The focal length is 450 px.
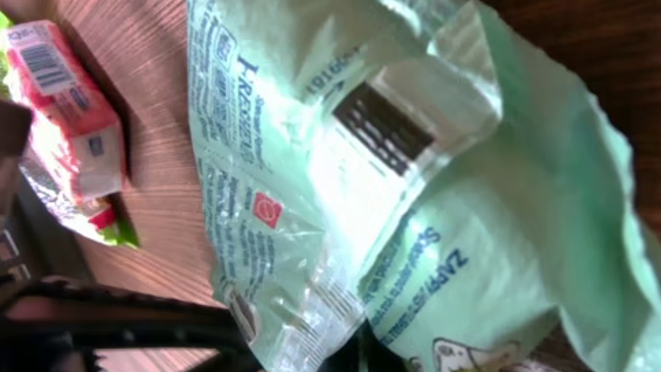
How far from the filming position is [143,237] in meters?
0.26

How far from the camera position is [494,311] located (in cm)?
5.2

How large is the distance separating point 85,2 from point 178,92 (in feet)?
0.26

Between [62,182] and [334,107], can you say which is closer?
[334,107]

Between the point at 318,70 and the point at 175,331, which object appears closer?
the point at 318,70

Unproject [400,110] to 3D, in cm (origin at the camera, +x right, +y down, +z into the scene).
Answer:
(0.8, -0.9, 5.1)

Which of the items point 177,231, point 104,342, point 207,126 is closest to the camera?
point 207,126

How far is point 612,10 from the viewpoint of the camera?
54mm

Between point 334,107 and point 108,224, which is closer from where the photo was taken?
point 334,107

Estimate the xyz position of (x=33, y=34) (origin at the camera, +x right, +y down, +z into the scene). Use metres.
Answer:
(-0.138, -0.070, 0.218)

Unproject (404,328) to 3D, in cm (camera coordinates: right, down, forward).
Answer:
(1.1, 2.0, 6.2)

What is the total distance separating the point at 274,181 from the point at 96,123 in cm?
16.2

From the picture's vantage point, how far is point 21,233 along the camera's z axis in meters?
0.44

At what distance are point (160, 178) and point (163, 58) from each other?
64mm

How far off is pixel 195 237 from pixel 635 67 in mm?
180

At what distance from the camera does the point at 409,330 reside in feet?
0.20

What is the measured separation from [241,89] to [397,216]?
29 millimetres

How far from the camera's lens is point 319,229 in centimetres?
7.2

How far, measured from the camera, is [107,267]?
0.39 metres

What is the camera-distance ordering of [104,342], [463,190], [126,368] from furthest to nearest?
[126,368]
[104,342]
[463,190]

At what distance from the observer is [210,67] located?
68 millimetres

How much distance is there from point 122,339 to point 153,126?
0.09 metres

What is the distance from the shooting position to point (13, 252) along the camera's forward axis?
0.43 meters
